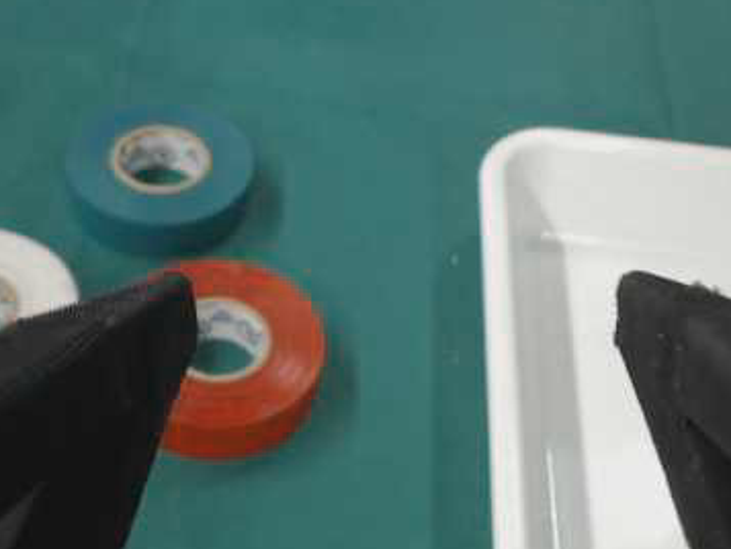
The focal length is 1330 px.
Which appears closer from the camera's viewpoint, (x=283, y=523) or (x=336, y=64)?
(x=283, y=523)

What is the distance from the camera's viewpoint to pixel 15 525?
12.7cm

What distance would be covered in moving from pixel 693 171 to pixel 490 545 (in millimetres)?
175

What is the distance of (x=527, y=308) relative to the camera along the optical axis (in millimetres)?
493

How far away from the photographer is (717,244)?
52.7 centimetres

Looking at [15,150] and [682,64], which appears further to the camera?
[682,64]

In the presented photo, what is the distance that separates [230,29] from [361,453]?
0.748 feet

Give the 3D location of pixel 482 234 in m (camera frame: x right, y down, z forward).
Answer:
(0.042, -0.014, 0.474)

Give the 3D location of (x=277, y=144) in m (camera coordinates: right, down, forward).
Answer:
(-0.036, -0.053, 0.544)

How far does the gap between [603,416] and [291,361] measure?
11.2 centimetres

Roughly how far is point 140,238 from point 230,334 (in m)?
0.051

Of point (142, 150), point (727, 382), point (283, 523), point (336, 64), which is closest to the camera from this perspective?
point (727, 382)

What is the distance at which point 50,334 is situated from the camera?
12.5 centimetres

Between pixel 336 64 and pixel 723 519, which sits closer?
pixel 723 519

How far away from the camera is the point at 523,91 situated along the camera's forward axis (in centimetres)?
58.8

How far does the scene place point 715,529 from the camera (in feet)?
0.411

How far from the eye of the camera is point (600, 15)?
63.5cm

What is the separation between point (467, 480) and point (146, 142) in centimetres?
18.2

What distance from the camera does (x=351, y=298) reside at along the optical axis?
0.493 metres

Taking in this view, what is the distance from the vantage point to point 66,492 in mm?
130

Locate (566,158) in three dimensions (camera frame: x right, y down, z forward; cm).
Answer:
(7.7, -4.4, 50.7)

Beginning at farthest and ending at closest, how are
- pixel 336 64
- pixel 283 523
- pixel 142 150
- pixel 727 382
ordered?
1. pixel 336 64
2. pixel 142 150
3. pixel 283 523
4. pixel 727 382

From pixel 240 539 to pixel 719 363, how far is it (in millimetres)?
319
